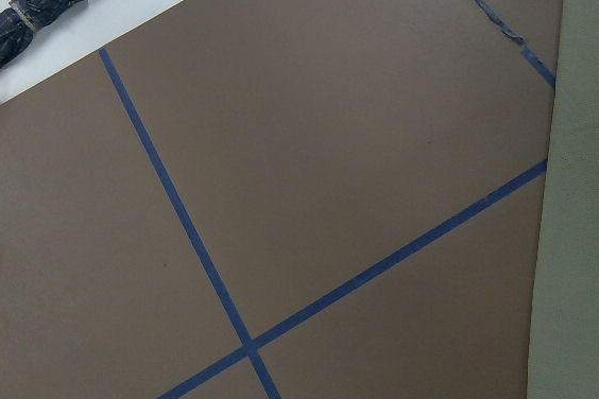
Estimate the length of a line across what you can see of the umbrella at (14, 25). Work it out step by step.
True size ≈ 5.6 cm
Opposite edges: (3, 12), (29, 42)
Size in pixels = sqrt((29 - 3)^2 + (42 - 12)^2) = 40 px
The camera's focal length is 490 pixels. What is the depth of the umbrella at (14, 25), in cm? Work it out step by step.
Distance = focal length * true size / size in pixels = 490 * 5.6 / 40 = 68.6 cm
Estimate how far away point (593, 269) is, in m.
0.445
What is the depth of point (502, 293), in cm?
45.1
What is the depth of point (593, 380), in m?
0.416
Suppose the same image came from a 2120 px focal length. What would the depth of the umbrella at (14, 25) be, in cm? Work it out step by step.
Distance = focal length * true size / size in pixels = 2120 * 5.6 / 40 = 296.8 cm
